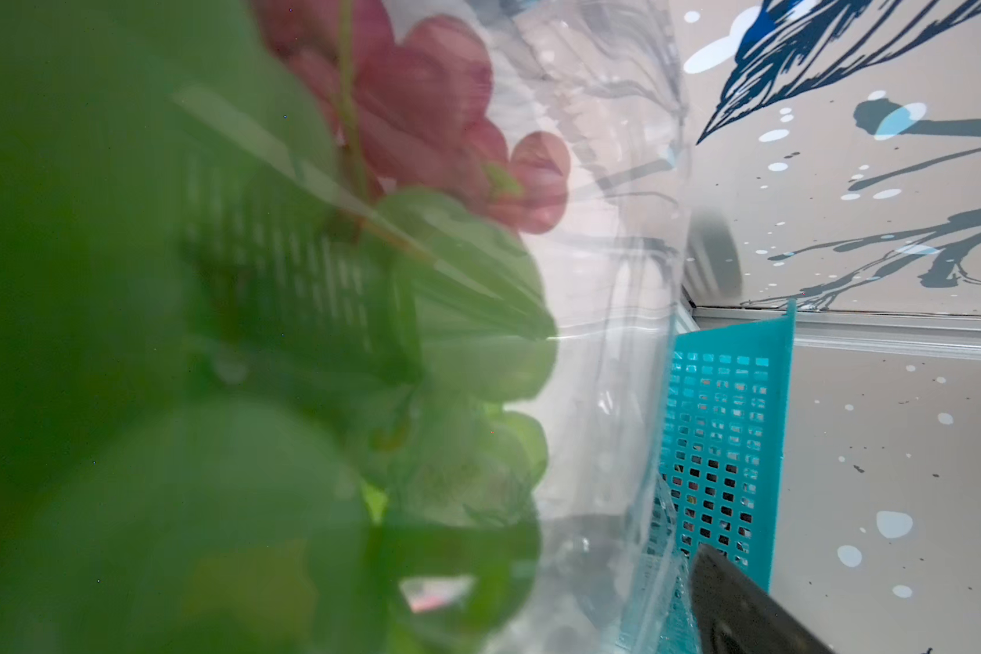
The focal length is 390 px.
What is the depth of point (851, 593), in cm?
48.4
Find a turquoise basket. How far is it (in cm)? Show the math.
Location: (732, 364)
Endpoints: (669, 493), (777, 503)
Size in pixels = sqrt((777 - 669)**2 + (503 - 493)**2) = 108 px
True size ~ 8.4 cm
Depth = focal length * true size / size in pixels = 390 * 8.4 / 108 = 30.3 cm
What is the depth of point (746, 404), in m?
0.322
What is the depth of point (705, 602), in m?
0.088
